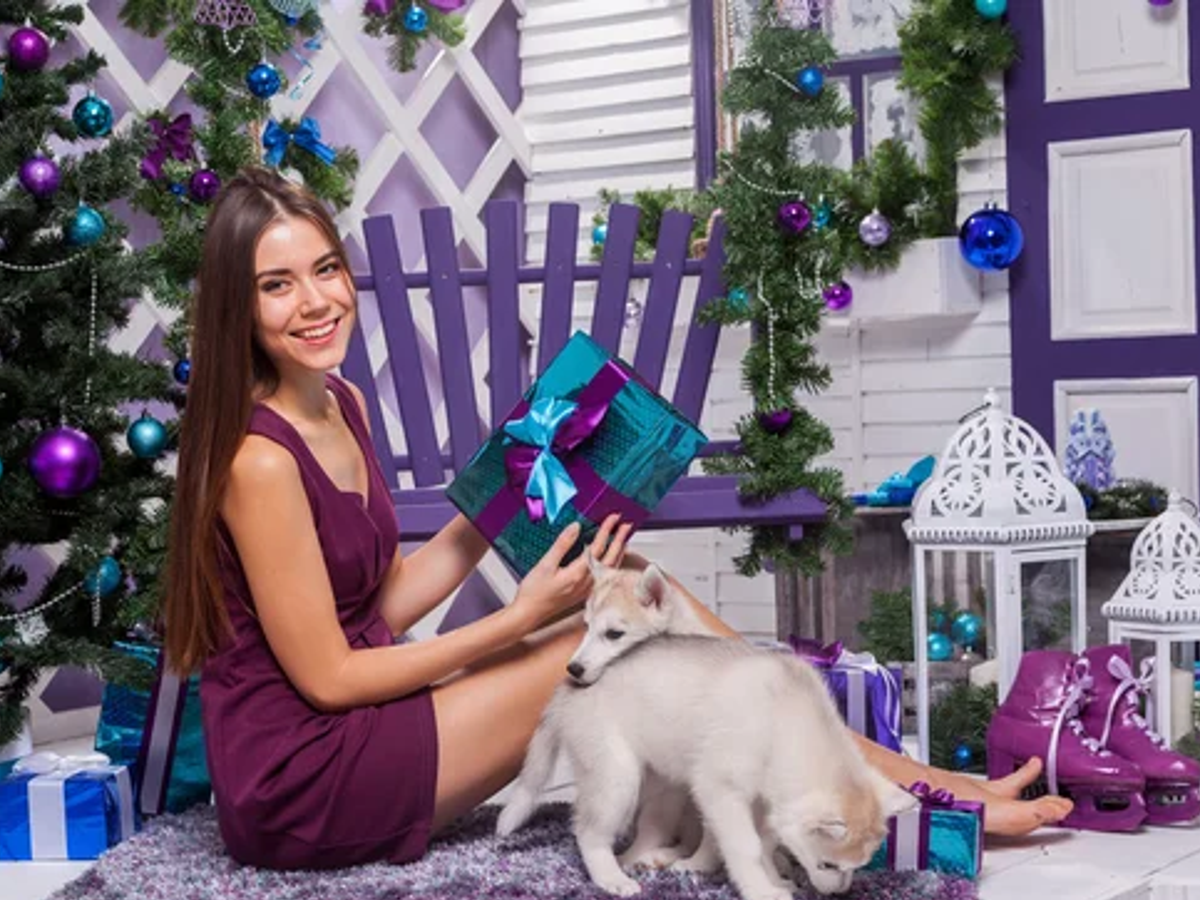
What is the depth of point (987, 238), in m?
4.473
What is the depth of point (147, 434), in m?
2.949
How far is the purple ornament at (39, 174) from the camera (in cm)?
279.5
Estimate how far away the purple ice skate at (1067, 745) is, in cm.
267.8
